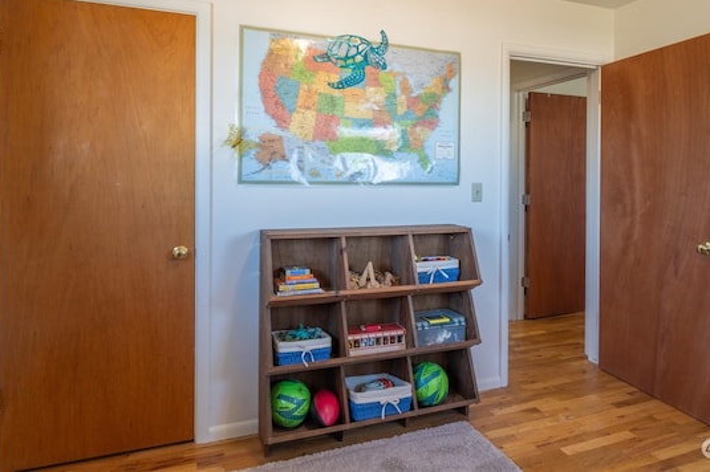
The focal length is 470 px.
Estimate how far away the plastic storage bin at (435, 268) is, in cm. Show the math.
Opposite edges: (416, 270), (459, 268)
Actual size ≈ 21.8 cm
Apparent size = √((459 − 416)² + (270 − 268)²) = 43 px
Depth = focal length × actual size / apparent size = 470 × 21.8 / 43 = 238.3 cm
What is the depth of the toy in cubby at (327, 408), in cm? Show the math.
Opposite edges: (326, 389), (326, 427)
Actual size ≈ 17.5 cm
Apparent size = 427 − 389 = 38 px
Depth = focal length × actual size / apparent size = 470 × 17.5 / 38 = 216.4 cm
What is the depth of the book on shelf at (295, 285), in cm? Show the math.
Opposite edges: (276, 287), (320, 285)
Actual size ≈ 19.4 cm
Apparent size = √((320 − 276)² + (287 − 285)²) = 44 px
Depth = focal length × actual size / apparent size = 470 × 19.4 / 44 = 207.2 cm
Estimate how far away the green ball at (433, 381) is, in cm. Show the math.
Opposite edges: (431, 361), (431, 406)
Actual size ≈ 22.4 cm
Apparent size = 406 − 361 = 45 px
Depth = focal length × actual size / apparent size = 470 × 22.4 / 45 = 234.0 cm
